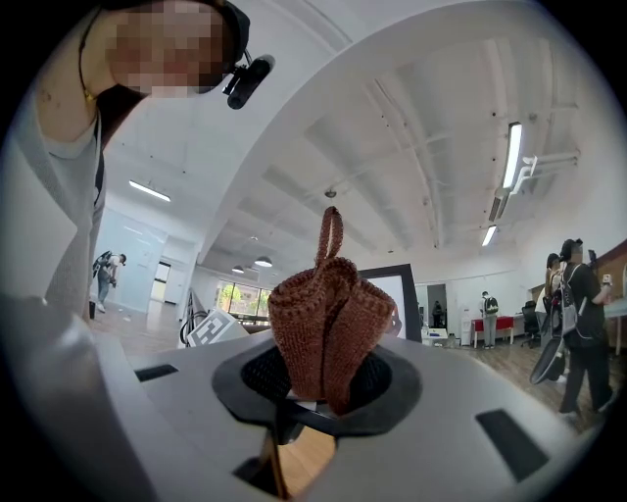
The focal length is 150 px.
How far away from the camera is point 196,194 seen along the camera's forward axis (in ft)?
12.097

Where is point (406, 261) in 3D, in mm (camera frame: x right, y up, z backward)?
(3912, -275, -5972)

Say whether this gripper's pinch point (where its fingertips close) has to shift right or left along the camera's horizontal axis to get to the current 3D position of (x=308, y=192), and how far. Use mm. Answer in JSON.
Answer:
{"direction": "left", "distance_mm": 226}

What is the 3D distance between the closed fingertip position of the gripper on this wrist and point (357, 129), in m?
2.855

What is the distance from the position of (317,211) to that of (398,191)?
2.225 meters

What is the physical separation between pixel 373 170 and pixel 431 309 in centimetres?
659.0

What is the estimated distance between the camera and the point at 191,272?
4040 millimetres

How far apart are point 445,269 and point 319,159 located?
590.0cm

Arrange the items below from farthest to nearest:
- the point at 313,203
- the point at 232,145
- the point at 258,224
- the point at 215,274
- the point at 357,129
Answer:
the point at 215,274
the point at 258,224
the point at 313,203
the point at 232,145
the point at 357,129

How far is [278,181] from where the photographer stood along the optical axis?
3308mm

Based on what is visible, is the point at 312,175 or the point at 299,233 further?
the point at 299,233

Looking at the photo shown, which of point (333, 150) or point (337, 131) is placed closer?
point (337, 131)

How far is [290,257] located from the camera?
7673 mm

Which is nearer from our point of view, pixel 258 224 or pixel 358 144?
pixel 358 144

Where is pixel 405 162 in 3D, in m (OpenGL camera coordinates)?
(1.627, 1.721, -2.250)

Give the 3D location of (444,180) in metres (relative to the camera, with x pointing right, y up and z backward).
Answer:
(2.600, 1.520, -2.294)

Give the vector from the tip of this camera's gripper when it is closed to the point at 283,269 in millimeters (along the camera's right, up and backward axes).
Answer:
(-2044, -809, -8775)

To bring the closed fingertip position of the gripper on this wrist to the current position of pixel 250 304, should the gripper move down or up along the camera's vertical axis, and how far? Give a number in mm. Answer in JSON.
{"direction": "down", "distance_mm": 2765}

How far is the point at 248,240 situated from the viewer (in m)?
6.202

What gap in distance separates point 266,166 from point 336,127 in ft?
5.570

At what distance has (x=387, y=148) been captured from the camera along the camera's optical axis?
213.2 centimetres

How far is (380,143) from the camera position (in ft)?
6.819

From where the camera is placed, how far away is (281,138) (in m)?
0.924

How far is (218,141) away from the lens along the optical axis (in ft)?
7.368

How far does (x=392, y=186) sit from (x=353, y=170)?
0.951m

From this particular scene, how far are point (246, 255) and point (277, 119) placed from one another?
312.57 inches

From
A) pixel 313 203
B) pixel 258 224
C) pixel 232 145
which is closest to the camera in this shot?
pixel 232 145
